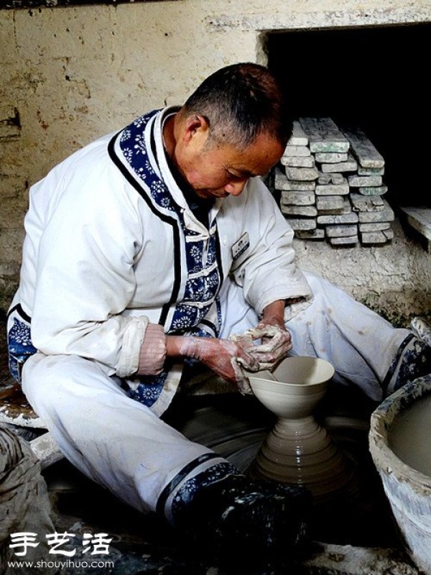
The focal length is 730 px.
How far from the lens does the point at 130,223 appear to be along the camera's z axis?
2.68m

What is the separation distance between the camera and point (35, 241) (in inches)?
115

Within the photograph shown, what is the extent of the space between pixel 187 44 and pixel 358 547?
249 cm

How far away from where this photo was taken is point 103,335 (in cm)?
267

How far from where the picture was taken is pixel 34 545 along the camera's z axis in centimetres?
207

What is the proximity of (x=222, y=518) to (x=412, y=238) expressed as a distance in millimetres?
2569

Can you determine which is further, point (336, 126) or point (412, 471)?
point (336, 126)

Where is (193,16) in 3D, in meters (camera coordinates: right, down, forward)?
(-0.11, -1.31, 3.52)

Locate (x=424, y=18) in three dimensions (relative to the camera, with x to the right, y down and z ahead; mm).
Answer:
(982, -1266, 3424)

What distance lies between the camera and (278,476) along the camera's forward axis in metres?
2.74

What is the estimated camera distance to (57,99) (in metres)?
3.78

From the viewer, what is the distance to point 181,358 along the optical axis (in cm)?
296

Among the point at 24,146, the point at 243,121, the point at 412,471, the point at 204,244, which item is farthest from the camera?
the point at 24,146

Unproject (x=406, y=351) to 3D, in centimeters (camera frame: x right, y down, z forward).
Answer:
(76, 26, 290)

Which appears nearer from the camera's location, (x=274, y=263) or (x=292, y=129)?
(x=292, y=129)

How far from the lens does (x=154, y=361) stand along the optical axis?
9.01ft

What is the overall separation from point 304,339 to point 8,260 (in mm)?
1925

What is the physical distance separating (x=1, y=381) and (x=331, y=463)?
1796 millimetres

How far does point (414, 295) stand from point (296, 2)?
1745 millimetres

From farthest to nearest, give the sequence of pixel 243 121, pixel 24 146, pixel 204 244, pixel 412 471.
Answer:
1. pixel 24 146
2. pixel 204 244
3. pixel 243 121
4. pixel 412 471

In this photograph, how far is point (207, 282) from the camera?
2986 millimetres

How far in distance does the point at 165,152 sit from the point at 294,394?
102 centimetres

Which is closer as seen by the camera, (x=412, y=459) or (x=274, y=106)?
(x=412, y=459)
